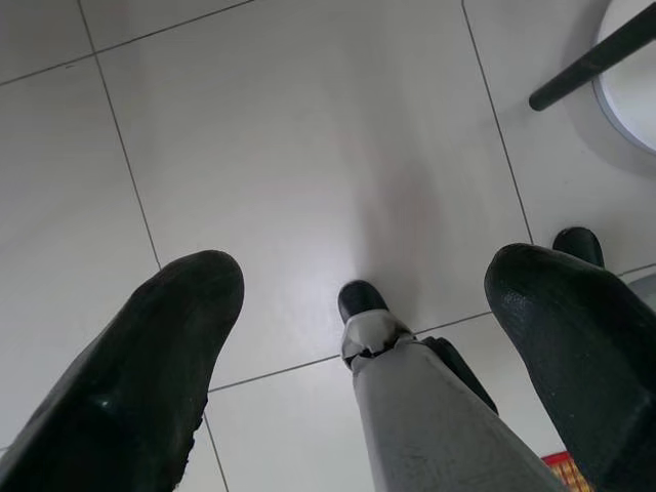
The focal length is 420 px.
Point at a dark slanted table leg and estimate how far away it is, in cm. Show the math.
Pixel: (589, 58)
Endpoints: (589, 50), (604, 71)
Apparent size = √((604 - 589)² + (71 - 50)²) = 26 px
Physical size ≈ 2.8 cm
Distance from the camera = focal length × physical size / apparent size = 420 × 2.8 / 26 = 45.2 cm
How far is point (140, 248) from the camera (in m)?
0.645
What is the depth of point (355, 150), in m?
0.635
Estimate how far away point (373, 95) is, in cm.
63.3
